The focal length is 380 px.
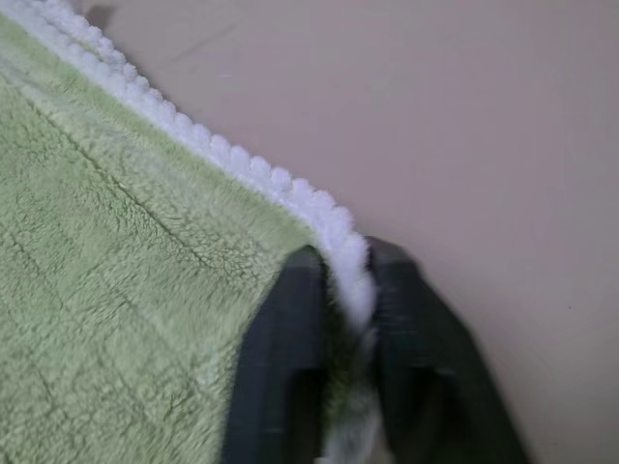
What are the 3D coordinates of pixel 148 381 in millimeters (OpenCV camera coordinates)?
(-34, 33, 84)

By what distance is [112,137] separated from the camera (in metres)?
0.116

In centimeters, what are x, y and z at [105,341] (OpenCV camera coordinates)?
(-4.7, 2.6, 8.9)

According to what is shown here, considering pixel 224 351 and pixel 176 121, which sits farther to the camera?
pixel 176 121

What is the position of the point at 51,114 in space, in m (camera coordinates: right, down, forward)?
(-0.081, -0.038, 0.121)

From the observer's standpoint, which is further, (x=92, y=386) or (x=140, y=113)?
(x=140, y=113)

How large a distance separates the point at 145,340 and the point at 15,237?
50 millimetres

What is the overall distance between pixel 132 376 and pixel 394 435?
57 millimetres

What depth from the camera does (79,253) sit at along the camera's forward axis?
10.1cm

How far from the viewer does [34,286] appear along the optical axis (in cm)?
9.7

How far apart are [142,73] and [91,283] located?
0.303ft

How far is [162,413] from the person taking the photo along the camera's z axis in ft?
0.264

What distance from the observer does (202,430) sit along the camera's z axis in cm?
7.9

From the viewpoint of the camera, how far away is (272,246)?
0.098m

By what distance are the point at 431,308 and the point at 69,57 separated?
0.146m

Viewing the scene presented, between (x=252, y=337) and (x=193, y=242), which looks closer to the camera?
(x=252, y=337)

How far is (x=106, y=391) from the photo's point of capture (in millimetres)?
83

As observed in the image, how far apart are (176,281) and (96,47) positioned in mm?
99

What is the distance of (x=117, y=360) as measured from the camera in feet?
0.284

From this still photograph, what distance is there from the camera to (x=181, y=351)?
0.285 ft
